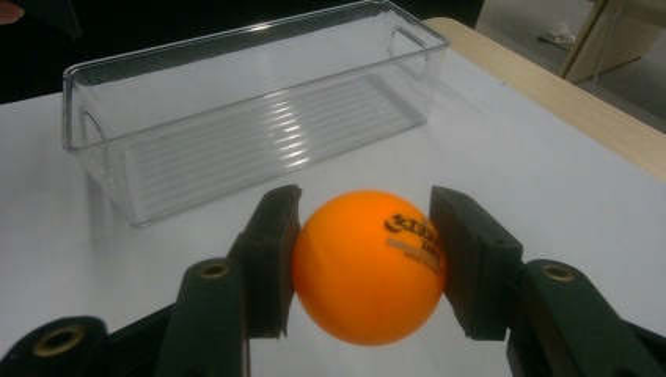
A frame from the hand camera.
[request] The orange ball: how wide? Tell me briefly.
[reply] 3.5 centimeters
